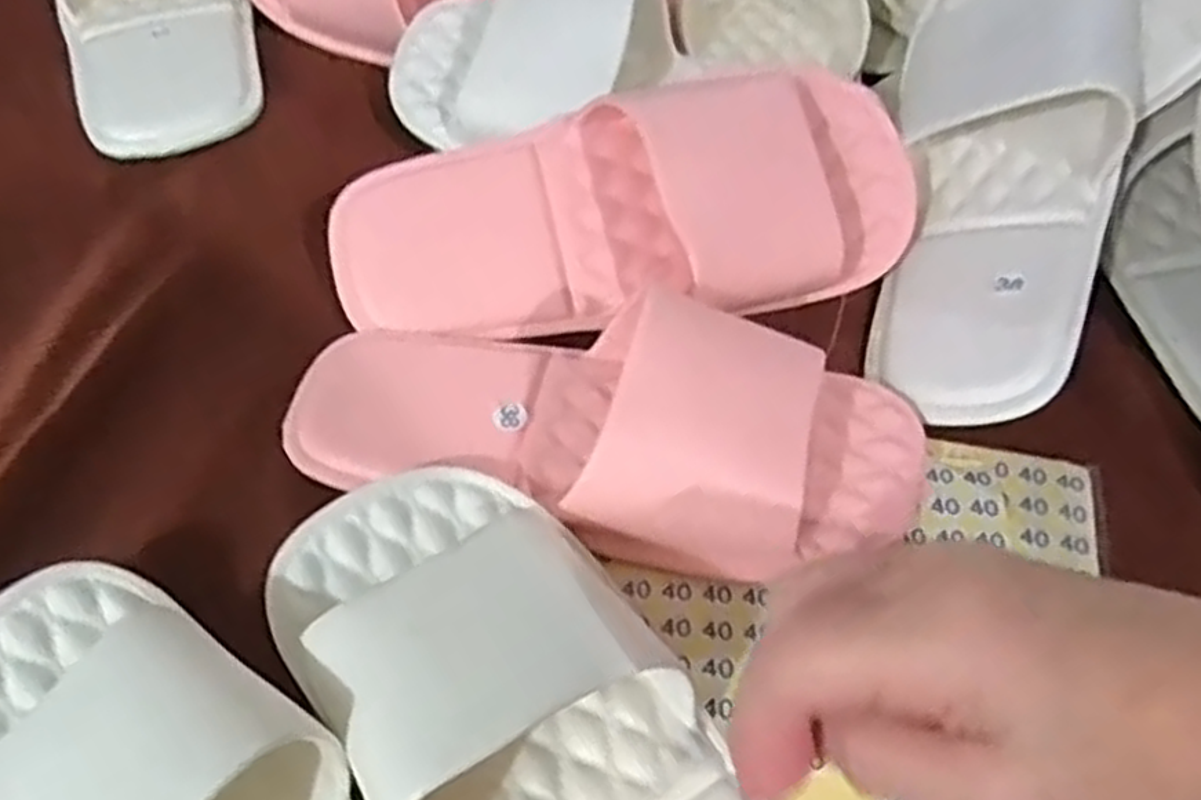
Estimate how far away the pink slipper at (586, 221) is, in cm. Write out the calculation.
Edges: (329, 254), (914, 172)
Real span parallel to the image plane ~ 23.3 cm
Span in the image = sqrt((914 - 329)**2 + (254 - 172)**2) = 591 px
Focal length ~ 990 px
Distance = focal length * real span / span in the image = 990 * 23.3 / 591 = 39.0 cm
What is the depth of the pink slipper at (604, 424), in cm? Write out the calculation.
Edges: (317, 358), (920, 506)
Real span parallel to the image plane ~ 22.4 cm
Span in the image = sqrt((920 - 317)**2 + (506 - 358)**2) = 621 px
Distance = focal length * real span / span in the image = 990 * 22.4 / 621 = 35.7 cm
